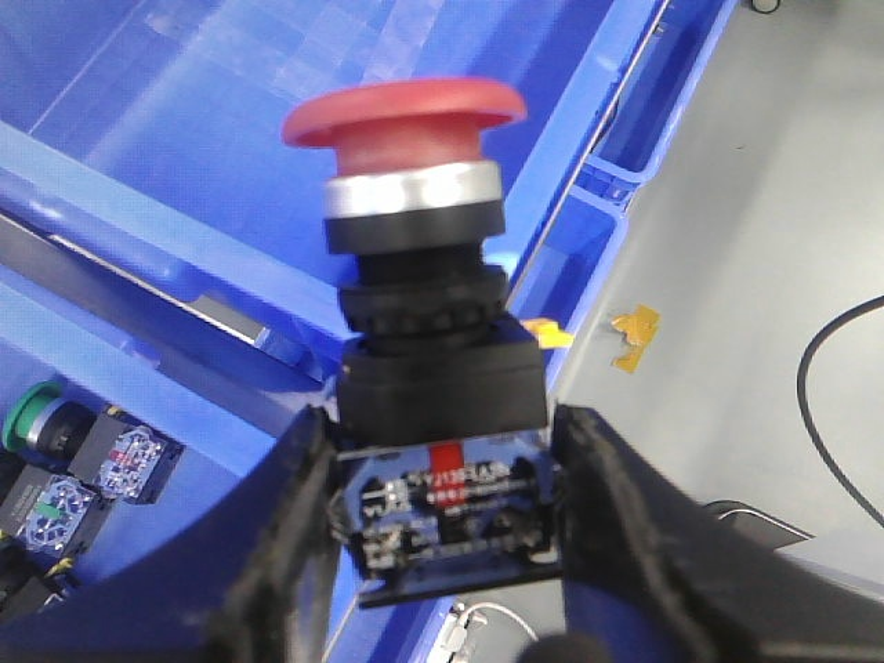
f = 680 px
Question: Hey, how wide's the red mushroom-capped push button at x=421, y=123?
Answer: 1.2 cm

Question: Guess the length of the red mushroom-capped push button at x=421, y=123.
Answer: 3.7 cm

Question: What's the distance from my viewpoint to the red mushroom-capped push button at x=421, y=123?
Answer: 9.7 cm

